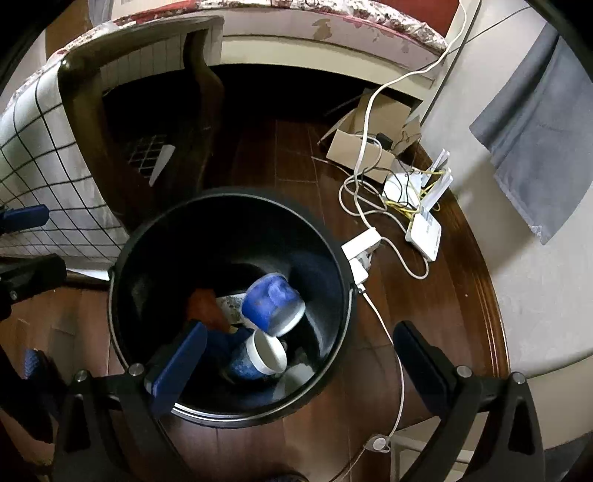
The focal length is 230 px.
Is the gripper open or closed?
The gripper is open, with its jaws spread wide apart.

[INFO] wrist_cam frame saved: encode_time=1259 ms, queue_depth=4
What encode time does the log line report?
1259 ms

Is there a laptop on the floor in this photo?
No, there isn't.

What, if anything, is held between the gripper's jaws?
Nothing appears to be gripped between the jaws.

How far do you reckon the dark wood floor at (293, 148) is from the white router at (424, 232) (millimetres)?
482 mm

